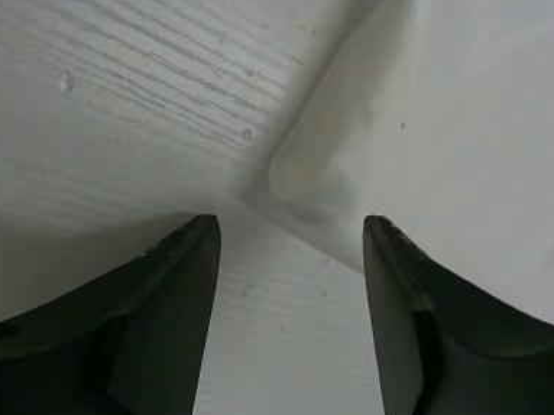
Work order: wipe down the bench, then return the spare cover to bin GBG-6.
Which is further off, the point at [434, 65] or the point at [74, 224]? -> point at [434, 65]
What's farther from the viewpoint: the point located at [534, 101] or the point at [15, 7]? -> point located at [534, 101]
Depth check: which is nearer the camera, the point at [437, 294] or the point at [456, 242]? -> point at [437, 294]
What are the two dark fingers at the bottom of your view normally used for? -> Gripping and picking things up
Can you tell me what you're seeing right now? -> I see a folded white sheet, probably cloth, lying on a pale, wood-grained surface, with my two dark gripper fingers at the bottom.
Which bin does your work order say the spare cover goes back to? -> The spare cover goes back to bin GBG-6.
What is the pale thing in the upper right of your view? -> A soft, folded white sheet, probably cloth
